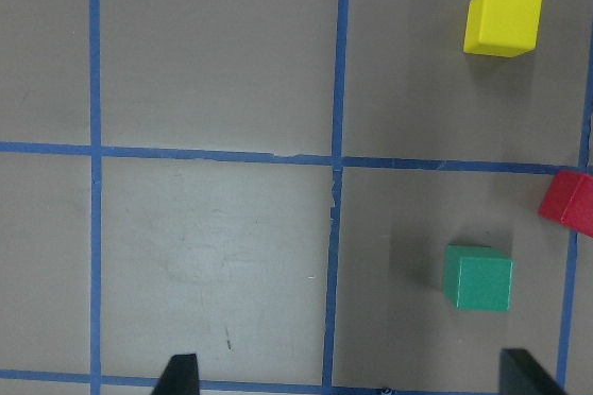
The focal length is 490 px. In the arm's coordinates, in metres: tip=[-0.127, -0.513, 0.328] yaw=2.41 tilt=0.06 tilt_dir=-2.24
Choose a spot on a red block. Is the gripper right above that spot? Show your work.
Red block: at (581, 202)
Going straight down, the gripper lands at: (323, 224)
Error right in the picture ≈ 0.231 m
Error up in the picture ≈ 0.023 m
Picture right, in the arm's axes = (cos(yaw), sin(yaw)) = (cos(2.41), sin(2.41)) = (-0.744, 0.668)
Picture up, in the arm's axes = (-sin(yaw), cos(yaw)) = (-0.668, -0.744)
Move = error right × picture right + error up × picture up = 0.231 × (-0.744, 0.668) + 0.023 × (-0.668, -0.744) = (-0.187, 0.137) m
Target = tip + move = (-0.127, -0.513) + (-0.187, 0.137) = (-0.314, -0.376) m
Length of the move = √((-0.187)² + 0.137²) = 0.232 m
Lined up (within 0.02 m)? 0.232 ≥ 0.02, so no
